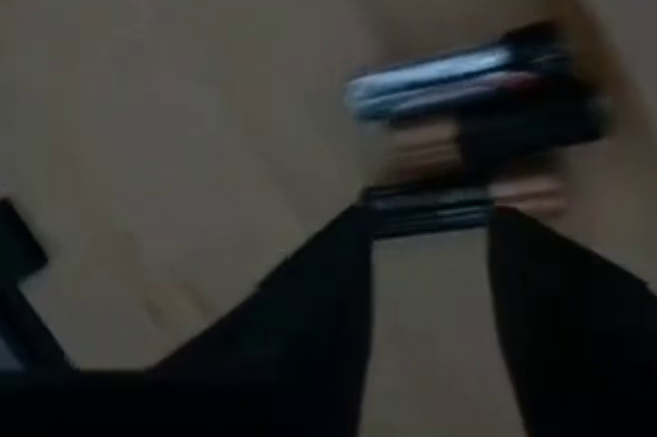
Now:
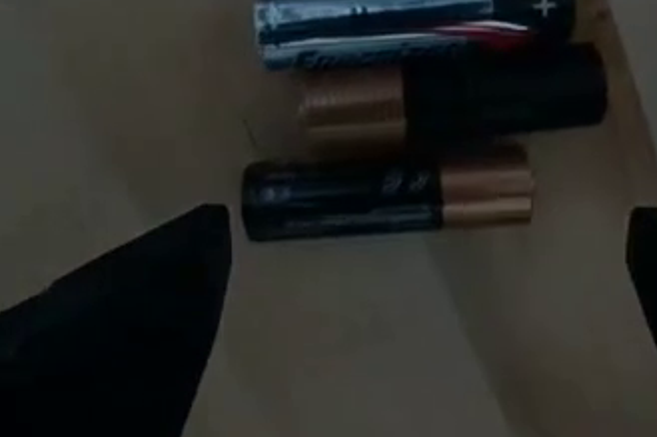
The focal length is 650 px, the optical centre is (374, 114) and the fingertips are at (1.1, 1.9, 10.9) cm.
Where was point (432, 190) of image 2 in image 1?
[486, 196]
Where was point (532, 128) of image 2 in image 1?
[551, 145]
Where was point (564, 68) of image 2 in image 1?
[564, 99]
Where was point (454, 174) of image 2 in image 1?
[498, 184]
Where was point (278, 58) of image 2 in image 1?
[370, 115]
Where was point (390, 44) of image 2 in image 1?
[446, 96]
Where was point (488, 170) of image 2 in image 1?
[522, 179]
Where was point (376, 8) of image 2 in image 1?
[431, 73]
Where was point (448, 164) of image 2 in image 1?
[494, 177]
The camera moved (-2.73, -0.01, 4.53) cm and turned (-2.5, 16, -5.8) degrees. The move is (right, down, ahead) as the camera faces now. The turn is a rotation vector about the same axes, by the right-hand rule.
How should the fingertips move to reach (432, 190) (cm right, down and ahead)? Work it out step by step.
Match in image 1: (486, 196)
Lens distortion: small
With the camera's turn undone = (486, 196) rotated by (2.5, -16, 5.8) degrees = (296, 168)
Parallax in x = 296 - 432 = -136 px
Pixels from centre = 296 - 374 = -78 px
Depth = (focal length * move right - pixels from centre * move ahead) / parallax = (650 * (-2.73) - (-78) * 4.53) / (-136) = (-1774.5 - (-353.34)) / (-136) = -1421.16 / (-136) = 10.4 cm
Right of the camera = (x - centre x) * depth / focal length = (432 - 374) * 10.4 / 650 = 0.9 cm
Down from the camera = (y - centre y) * depth / focal length = (190 - 114) * 10.4 / 650 = 1.2 cm
From the fingertips = (right, down, depth) - fingertips = (0.9, 1.2, 10.4) - (1.1, 1.9, 10.9) = (-0.2, -0.7, -0.5) cm
Between the fingers? yes
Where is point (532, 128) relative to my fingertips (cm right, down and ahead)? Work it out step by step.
Match in image 1: (551, 145)
Lens distortion: small
With the camera's turn undone = (551, 145) rotated by (2.5, -16, 5.8) degrees = (363, 124)
Parallax in x = 363 - 532 = -169 px
Pixels from centre = 363 - 374 = -11 px
Depth = (focal length * move right - pixels from centre * move ahead) / parallax = (650 * (-2.73) - (-11) * 4.53) / (-169) = (-1774.5 - (-49.83)) / (-169) = -1724.67 / (-169) = 10.2 cm
Right of the camera = (x - centre x) * depth / focal length = (532 - 374) * 10.2 / 650 = 2.5 cm
Down from the camera = (y - centre y) * depth / focal length = (128 - 114) * 10.2 / 650 = 0.2 cm
From the fingertips = (right, down, depth) - fingertips = (2.5, 0.2, 10.2) - (1.1, 1.9, 10.9) = (1.4, -1.7, -0.7) cm
Between the fingers? maybe
